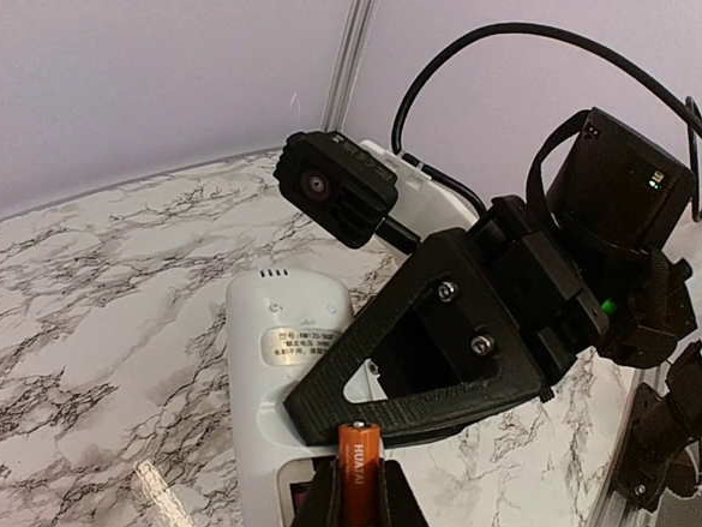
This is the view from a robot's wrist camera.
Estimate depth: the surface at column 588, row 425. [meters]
0.382
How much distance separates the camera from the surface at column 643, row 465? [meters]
0.328
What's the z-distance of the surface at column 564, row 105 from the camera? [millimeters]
523
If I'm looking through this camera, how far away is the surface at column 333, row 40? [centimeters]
70.6
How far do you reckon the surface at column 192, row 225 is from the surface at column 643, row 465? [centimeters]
61.6
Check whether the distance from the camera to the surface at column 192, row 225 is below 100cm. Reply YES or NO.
YES
